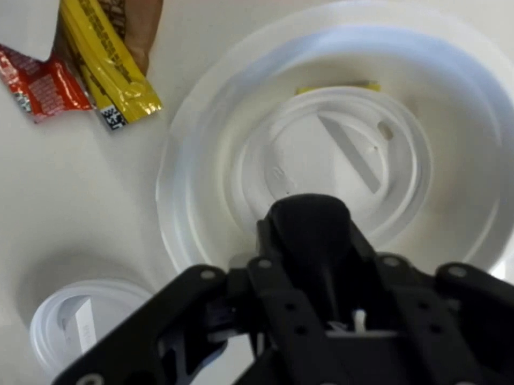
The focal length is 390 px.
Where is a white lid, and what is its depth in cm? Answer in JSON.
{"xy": [90, 306], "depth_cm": 24.5}
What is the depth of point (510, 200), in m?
0.163
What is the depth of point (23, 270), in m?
0.243
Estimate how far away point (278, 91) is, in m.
0.182
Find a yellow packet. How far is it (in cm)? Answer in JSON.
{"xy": [120, 85], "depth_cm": 18.0}
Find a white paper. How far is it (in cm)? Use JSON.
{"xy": [13, 21], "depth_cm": 15.6}
